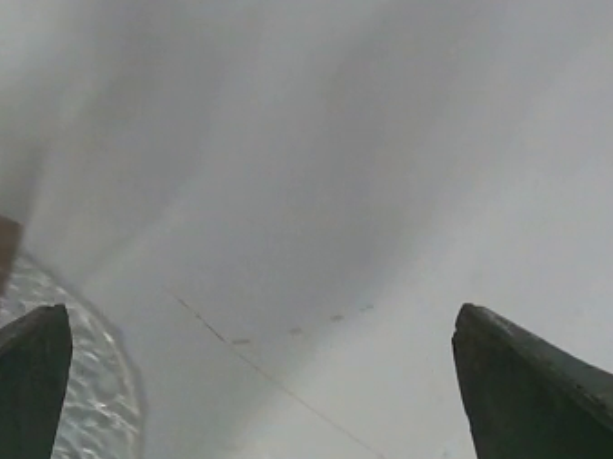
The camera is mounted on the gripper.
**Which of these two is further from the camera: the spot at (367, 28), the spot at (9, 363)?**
the spot at (367, 28)

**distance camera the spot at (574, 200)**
263 mm

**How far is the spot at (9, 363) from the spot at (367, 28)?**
180 mm

